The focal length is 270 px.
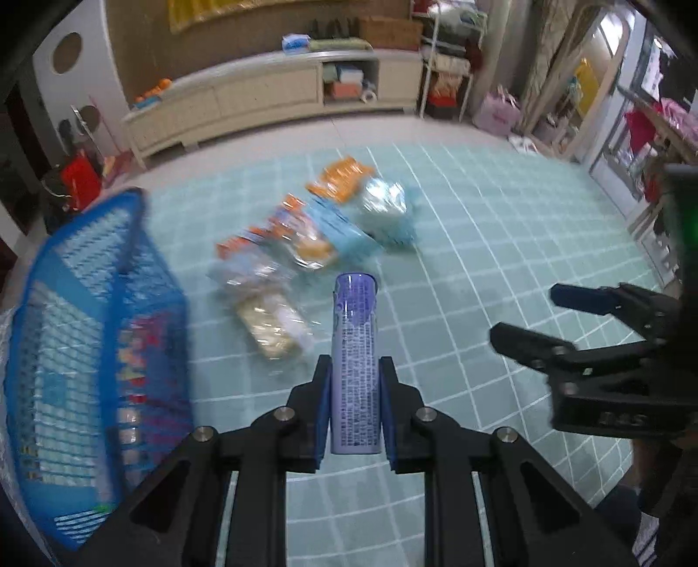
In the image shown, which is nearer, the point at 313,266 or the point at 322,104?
the point at 313,266

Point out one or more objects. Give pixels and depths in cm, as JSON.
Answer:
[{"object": "gum pack", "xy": [354, 362], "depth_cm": 10.6}]

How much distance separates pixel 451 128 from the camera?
1317 mm

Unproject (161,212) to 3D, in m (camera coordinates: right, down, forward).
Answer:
(-0.274, -0.114, 0.296)

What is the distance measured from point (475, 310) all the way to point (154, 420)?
0.286 metres

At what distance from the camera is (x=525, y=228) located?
29.8 cm

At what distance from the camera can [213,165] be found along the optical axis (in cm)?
106.3

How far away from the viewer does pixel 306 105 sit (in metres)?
1.188

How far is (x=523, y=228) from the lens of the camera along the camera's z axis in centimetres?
29.8

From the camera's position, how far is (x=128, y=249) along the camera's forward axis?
0.452 ft

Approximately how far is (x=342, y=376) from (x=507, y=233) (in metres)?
0.291

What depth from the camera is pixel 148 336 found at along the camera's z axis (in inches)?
6.17

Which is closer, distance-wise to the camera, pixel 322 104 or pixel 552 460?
pixel 552 460

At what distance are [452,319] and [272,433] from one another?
7.87 inches

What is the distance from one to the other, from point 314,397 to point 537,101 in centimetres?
214.3

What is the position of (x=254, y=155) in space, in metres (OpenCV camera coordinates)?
(-0.472, -0.651, 1.090)

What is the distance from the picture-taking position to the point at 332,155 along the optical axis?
1.156ft

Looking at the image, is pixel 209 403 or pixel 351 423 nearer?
pixel 351 423
